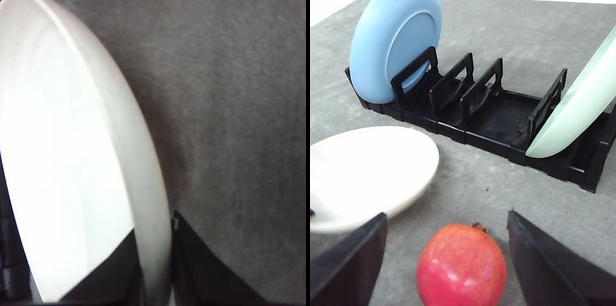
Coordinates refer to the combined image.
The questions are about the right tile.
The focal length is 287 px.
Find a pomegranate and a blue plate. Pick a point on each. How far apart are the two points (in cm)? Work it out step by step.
Pomegranate: at (462, 266), depth ≈ 22.5 cm
Blue plate: at (396, 47), depth ≈ 39.4 cm
Offset across the image ≈ 24.6 cm
Depth offset = 39.4 - 22.5 = 16.9 cm
Total distance = √(offset across the image² + depth offset²) = √(24.6² + 16.9²) = 29.8 cm
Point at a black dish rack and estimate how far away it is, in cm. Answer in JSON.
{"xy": [492, 112], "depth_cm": 43.9}
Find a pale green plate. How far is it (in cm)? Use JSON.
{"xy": [594, 96], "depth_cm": 22.4}
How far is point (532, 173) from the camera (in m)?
0.356
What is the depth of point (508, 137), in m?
0.396
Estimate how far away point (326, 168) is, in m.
0.375
